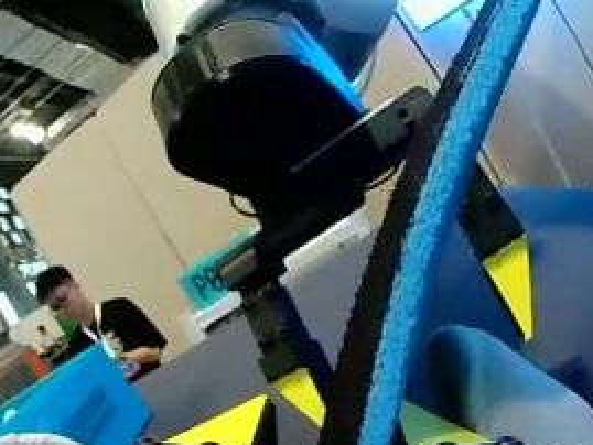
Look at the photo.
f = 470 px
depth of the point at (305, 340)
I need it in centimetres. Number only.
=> 20.9
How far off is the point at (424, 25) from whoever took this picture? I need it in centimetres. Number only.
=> 170.2
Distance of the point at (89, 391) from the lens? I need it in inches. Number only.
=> 21.5
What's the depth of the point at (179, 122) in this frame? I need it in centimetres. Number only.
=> 16.3
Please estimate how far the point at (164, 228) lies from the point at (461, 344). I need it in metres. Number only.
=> 2.431
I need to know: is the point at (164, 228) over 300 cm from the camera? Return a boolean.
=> False
